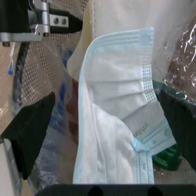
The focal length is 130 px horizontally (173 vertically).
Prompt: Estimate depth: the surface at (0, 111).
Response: 25.8 in.

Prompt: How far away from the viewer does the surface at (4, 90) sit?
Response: 27.9 in.

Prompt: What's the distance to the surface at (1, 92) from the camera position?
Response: 27.7 in.

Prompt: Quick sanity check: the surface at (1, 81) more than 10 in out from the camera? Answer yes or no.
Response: Yes.

